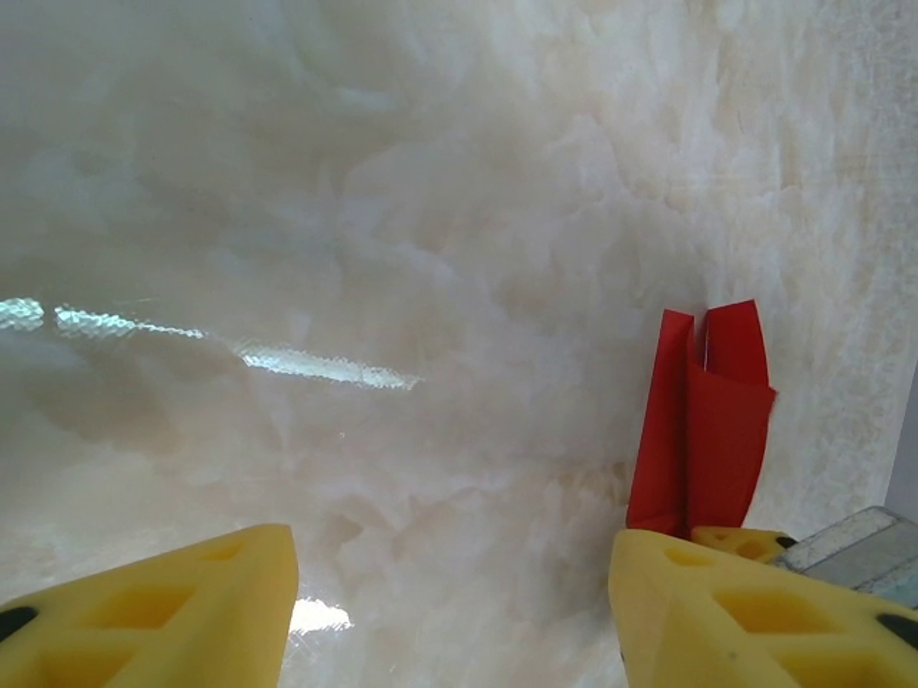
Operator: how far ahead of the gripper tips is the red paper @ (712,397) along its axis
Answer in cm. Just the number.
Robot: 13.0
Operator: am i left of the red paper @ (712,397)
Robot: Yes.
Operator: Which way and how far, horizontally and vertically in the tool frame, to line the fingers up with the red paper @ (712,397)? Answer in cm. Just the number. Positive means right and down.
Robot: 10.6, 4.7
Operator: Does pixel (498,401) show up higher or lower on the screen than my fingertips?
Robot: Higher.
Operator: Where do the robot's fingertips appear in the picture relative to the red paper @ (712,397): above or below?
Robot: Below.
